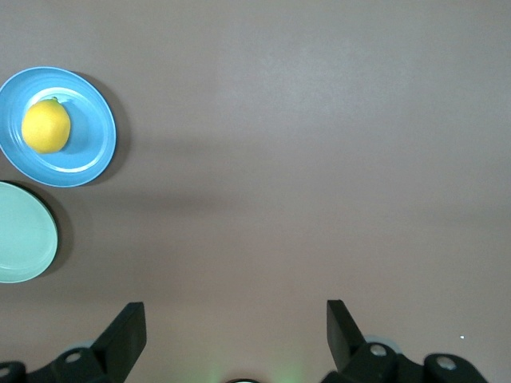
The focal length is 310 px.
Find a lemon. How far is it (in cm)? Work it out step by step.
Position in the image: (46, 123)
Edges: (23, 138), (68, 116)
Size in the image = sqrt((68 - 23)^2 + (138 - 116)^2) = 50 px
Real size ≈ 7.4 cm
Distance from the camera = focal length * real size / size in the image = 310 * 7.4 / 50 = 45.9 cm
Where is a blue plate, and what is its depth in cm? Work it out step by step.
Position in the image: (82, 159)
Edges: (57, 68), (57, 186)
Size in the image = 186 - 68 = 118 px
Real size ≈ 20.0 cm
Distance from the camera = focal length * real size / size in the image = 310 * 20.0 / 118 = 52.5 cm
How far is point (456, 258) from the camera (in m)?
0.630
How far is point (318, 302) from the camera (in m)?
0.646
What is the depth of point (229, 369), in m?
0.683
